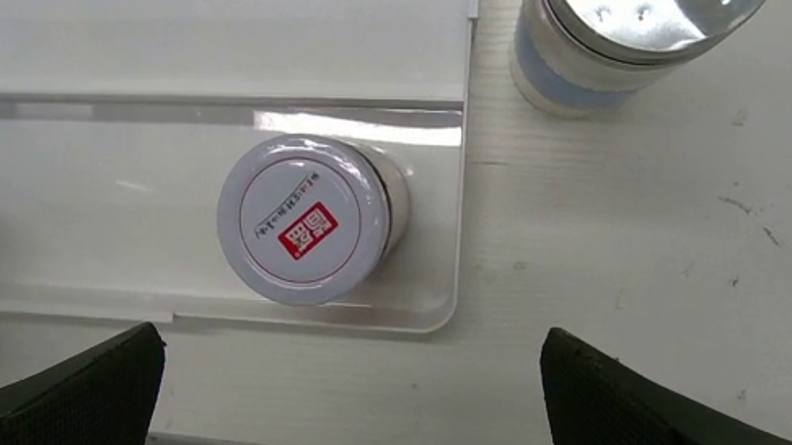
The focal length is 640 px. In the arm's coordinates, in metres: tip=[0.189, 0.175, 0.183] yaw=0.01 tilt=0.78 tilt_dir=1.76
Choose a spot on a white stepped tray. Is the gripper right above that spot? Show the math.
White stepped tray: pixel (113, 30)
Spot straight below the gripper: (424, 265)
Error right in the picture ≈ -0.160 m
Error up in the picture ≈ 0.117 m
Picture right, in the arm's axes = (cos(yaw), sin(yaw)) = (cos(0.01), sin(0.01)) = (1.000, 0.010)
Picture up, in the arm's axes = (-sin(yaw), cos(yaw)) = (-0.010, 1.000)
Move = error right × picture right + error up × picture up = -0.160 × (1.000, 0.010) + 0.117 × (-0.010, 1.000) = (-0.161, 0.115) m
Goal = tip + move = (0.189, 0.175) + (-0.161, 0.115) = (0.028, 0.290) m
Length of the move = √((-0.161)² + 0.115²) = 0.198 m
Lined up (within 0.02 m)? 0.198 ≥ 0.02, so no
